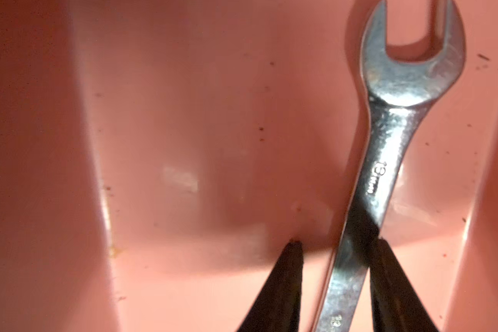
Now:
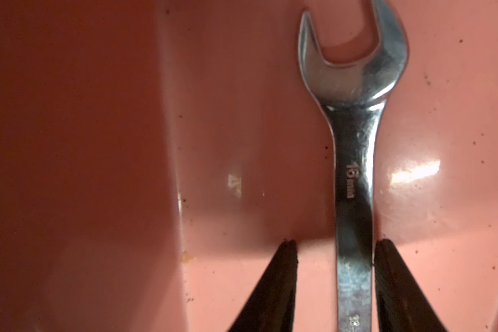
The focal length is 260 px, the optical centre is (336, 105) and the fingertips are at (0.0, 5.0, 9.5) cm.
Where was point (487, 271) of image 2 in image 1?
[438, 259]
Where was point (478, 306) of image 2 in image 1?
[431, 296]
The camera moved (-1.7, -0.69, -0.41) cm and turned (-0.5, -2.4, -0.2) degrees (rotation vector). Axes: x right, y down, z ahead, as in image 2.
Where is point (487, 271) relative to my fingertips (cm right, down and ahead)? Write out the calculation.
Match in image 1: (438, 259)
Lens distortion: small
Without the rotation = (438, 259) rotated by (0.5, 2.4, 0.2) degrees = (450, 259)
Parallax in x = 450 - 487 = -37 px
Pixels from centre = 450 - 336 = 114 px
Depth = (focal length * move right - pixels from centre * move ahead) / parallax = (260 * (-1.7) - 114 * (-0.41)) / (-37) = (-442 - (-46.74)) / (-37) = -395.26 / (-37) = 10.7 cm
Right of the camera ~ 6.2 cm
Down from the camera ~ 6.4 cm
From the fingertips = (right, down, depth) - fingertips = (6.2, 6.4, 10.7) - (0.0, 5.0, 9.5) = (6.2, 1.4, 1.2) cm
Between the fingers? no
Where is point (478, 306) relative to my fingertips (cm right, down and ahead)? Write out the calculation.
Match in image 1: (431, 296)
Lens distortion: small
Without the rotation = (431, 296) rotated by (0.5, 2.4, 0.2) degrees = (442, 296)
Parallax in x = 442 - 478 = -36 px
Pixels from centre = 442 - 336 = 106 px
Depth = (focal length * move right - pixels from centre * move ahead) / parallax = (260 * (-1.7) - 106 * (-0.41)) / (-36) = (-442 - (-43.46)) / (-36) = -398.54 / (-36) = 11.1 cm
Right of the camera ~ 6.1 cm
Down from the camera ~ 8.1 cm
From the fingertips = (right, down, depth) - fingertips = (6.1, 8.1, 11.1) - (0.0, 5.0, 9.5) = (6.1, 3.1, 1.6) cm
Between the fingers? no
